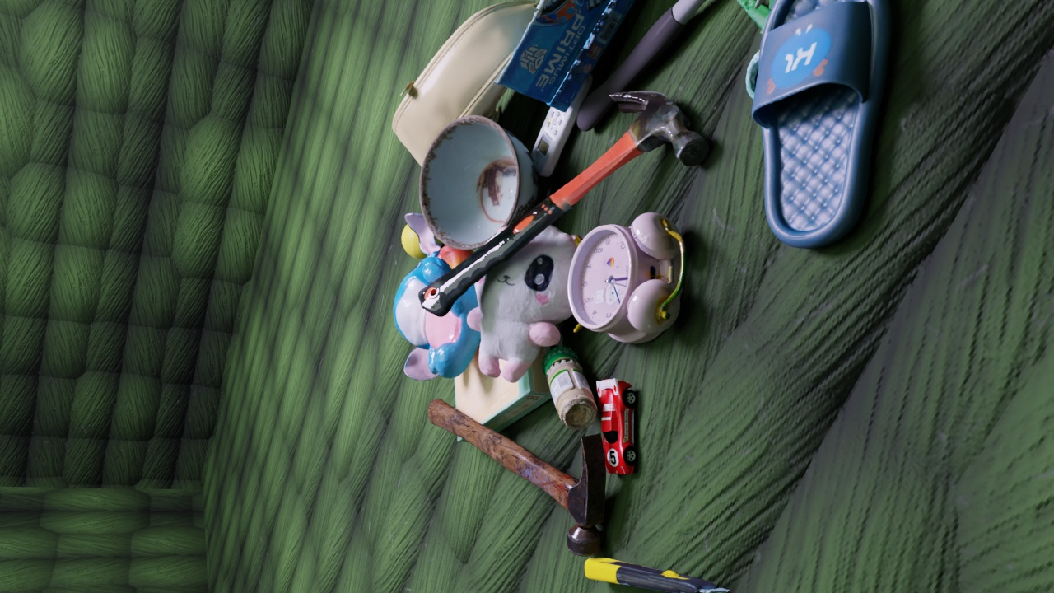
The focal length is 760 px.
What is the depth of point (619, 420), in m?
0.721
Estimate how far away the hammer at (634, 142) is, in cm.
76.7
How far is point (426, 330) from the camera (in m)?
0.917
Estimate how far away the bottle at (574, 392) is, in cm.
77.7
